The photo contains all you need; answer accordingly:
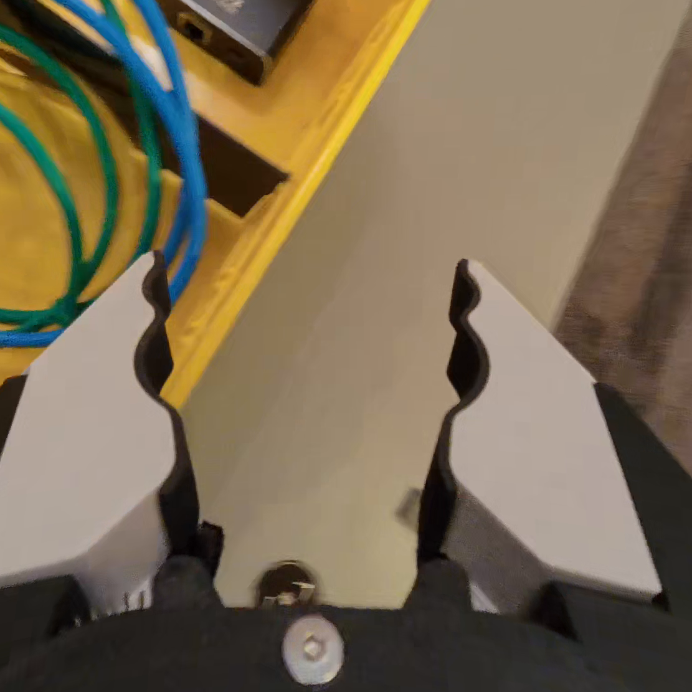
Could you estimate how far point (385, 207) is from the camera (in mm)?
286

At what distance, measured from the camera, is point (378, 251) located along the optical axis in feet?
0.929

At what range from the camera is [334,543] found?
266 millimetres

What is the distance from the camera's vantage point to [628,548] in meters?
0.068

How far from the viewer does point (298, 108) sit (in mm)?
268

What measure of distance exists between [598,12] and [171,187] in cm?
32.9

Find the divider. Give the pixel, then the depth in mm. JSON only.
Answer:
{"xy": [230, 173], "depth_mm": 206}

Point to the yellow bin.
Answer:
(324, 129)

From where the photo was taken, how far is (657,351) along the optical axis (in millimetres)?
1273

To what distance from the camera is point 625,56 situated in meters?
0.357

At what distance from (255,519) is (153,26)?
215 mm

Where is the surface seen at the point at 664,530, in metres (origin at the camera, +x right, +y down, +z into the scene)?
(0.041, 0.023, 0.071)

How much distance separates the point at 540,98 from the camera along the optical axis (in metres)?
0.329

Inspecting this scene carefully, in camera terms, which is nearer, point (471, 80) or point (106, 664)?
point (106, 664)

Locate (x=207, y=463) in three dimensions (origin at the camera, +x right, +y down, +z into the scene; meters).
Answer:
(-0.069, 0.055, 0.246)

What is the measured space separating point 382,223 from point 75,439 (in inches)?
9.25

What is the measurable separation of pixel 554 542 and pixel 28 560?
0.214 feet
